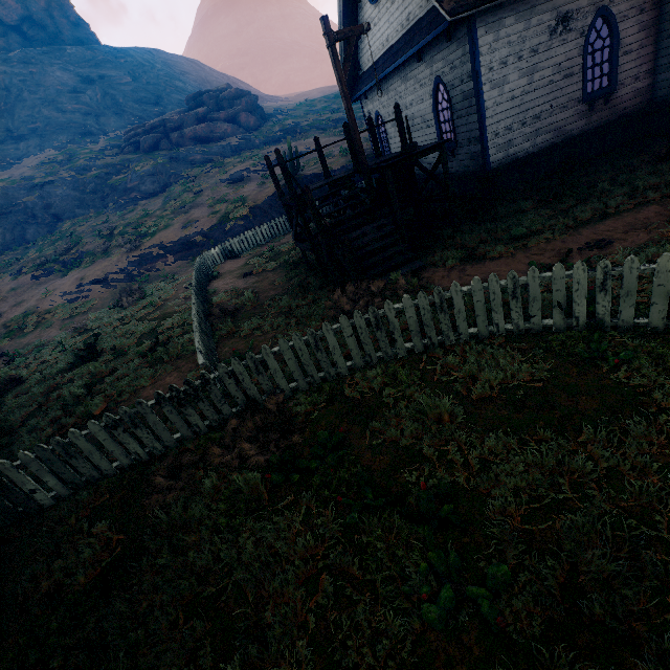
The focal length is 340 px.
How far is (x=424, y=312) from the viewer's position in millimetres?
5051

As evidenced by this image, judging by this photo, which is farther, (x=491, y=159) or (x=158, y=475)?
(x=491, y=159)

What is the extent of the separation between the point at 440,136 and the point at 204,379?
480 inches

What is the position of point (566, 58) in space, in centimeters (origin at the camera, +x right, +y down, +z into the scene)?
(681, -814, 984)

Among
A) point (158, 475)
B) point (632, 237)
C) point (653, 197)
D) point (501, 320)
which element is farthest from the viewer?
point (653, 197)

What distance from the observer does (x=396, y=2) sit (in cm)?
1160

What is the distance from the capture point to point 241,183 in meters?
27.7

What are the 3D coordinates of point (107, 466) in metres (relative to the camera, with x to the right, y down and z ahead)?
(-3.54, 2.04, 5.21)

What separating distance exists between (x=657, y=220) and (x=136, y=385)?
1136 cm

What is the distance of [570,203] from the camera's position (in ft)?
28.0

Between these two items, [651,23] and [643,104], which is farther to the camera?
[643,104]

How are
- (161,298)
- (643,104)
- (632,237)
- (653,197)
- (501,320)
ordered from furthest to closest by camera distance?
(161,298), (643,104), (653,197), (632,237), (501,320)

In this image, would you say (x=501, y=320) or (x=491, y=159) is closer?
(x=501, y=320)

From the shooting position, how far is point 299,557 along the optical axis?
321 cm

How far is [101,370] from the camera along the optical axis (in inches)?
365

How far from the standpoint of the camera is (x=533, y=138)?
417 inches

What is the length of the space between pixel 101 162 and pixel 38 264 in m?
19.6

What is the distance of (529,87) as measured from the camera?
32.6 feet

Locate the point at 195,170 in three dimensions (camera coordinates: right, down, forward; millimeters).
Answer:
(-14341, -16919, 34375)

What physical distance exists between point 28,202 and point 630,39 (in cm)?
4747

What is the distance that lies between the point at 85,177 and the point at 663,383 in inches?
1914

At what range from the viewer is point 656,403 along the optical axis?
3.34 m

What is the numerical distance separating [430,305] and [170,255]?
67.8ft
